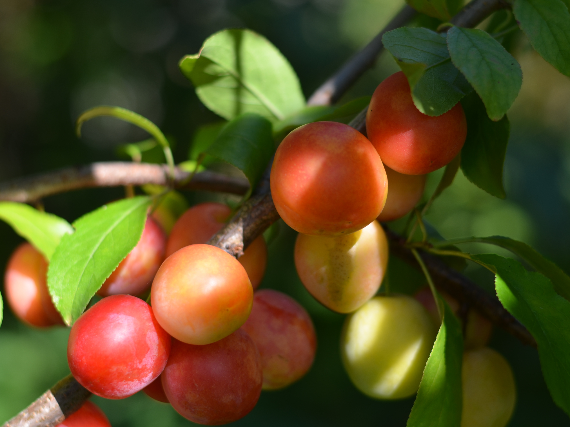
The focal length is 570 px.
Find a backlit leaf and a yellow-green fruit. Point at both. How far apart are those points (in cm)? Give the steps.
Backlit leaf: pixel (244, 76), depth ≈ 17.4 cm
Yellow-green fruit: pixel (388, 346), depth ≈ 15.7 cm
Gap in the image plane ≈ 8.9 cm
Depth gap = 17.4 - 15.7 = 1.7 cm
Total distance = √(gap in the image plane² + depth gap²) = √(8.9² + 1.7²) = 9.1 cm
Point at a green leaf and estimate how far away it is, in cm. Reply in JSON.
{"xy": [564, 291], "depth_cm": 14.8}
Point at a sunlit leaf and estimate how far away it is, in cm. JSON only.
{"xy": [93, 253], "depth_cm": 13.6}
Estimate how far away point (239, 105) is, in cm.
17.8
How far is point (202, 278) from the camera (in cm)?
11.6
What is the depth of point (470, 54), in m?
0.12
